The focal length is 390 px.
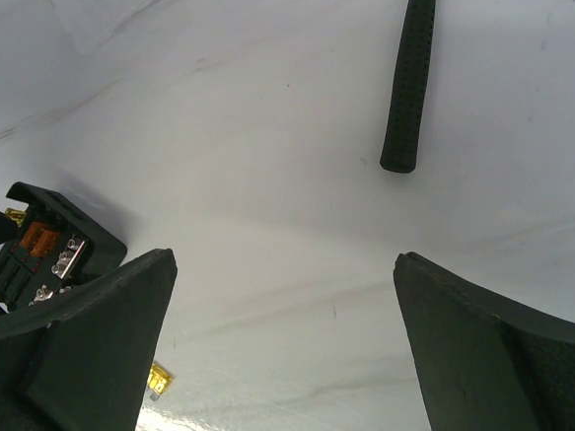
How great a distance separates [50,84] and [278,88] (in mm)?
202

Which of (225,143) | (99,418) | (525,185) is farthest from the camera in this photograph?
(225,143)

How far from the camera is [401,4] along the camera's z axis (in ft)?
0.820

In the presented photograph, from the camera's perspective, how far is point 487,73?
9.02 inches

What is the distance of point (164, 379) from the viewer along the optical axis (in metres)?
0.253

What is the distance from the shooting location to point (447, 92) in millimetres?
234

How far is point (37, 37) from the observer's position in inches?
13.21

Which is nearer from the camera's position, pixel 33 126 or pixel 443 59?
pixel 443 59

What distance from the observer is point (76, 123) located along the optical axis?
30.8 cm

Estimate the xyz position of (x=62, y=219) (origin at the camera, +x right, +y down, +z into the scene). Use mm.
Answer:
(-154, 3, 266)

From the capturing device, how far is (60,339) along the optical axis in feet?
0.251

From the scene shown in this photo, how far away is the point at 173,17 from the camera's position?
299 millimetres

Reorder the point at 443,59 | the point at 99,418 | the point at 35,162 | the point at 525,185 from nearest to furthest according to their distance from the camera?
1. the point at 99,418
2. the point at 525,185
3. the point at 443,59
4. the point at 35,162

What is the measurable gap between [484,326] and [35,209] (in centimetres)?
28.6

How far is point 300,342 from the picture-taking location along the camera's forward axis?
235 millimetres

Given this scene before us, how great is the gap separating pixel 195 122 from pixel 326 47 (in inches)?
4.14

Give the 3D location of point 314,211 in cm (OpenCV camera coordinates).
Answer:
(1.7, -0.2, 24.5)

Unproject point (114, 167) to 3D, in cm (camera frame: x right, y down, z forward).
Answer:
(-13.0, -3.6, 29.1)

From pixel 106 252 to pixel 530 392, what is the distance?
25.4 cm

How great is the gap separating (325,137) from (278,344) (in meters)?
0.134

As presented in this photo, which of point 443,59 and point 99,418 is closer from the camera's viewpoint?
point 99,418

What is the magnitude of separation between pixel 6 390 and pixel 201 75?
10.13 inches

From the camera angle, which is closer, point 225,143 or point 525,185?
point 525,185
